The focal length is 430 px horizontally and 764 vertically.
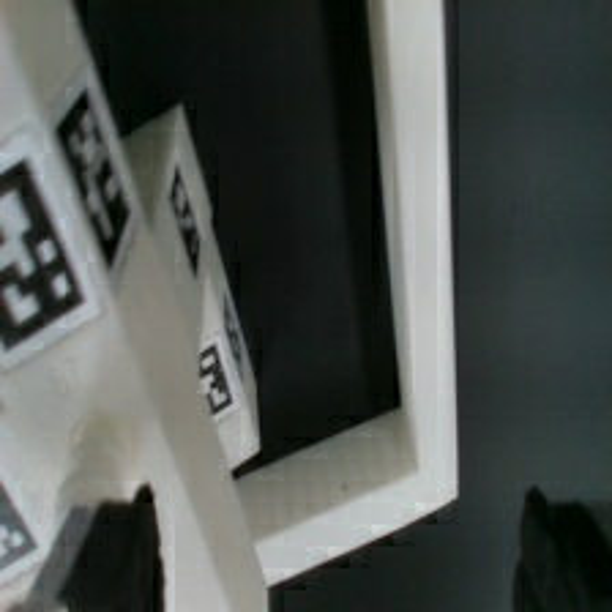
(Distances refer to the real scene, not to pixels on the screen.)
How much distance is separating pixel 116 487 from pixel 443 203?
0.446 feet

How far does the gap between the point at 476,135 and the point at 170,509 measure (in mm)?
165

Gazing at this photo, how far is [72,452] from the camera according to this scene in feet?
0.34

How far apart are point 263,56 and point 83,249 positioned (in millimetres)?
107

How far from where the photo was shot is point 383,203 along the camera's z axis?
0.687 ft

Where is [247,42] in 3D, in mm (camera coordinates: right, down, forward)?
(-26, -61, 180)

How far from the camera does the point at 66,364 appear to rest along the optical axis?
101 mm

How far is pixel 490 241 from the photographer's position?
0.732 feet

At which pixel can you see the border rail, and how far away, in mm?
(411, 247), 183 mm

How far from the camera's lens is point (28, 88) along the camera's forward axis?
0.271ft

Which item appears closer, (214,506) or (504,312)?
(214,506)

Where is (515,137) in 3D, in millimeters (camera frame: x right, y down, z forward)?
(98, -44, 208)

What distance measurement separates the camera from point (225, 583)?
13.2 centimetres

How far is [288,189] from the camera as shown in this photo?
20.1cm

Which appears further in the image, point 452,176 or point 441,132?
point 452,176

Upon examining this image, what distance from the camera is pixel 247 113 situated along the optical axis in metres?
0.19

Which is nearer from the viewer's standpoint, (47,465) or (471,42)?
(47,465)

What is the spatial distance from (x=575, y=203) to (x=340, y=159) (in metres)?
0.12
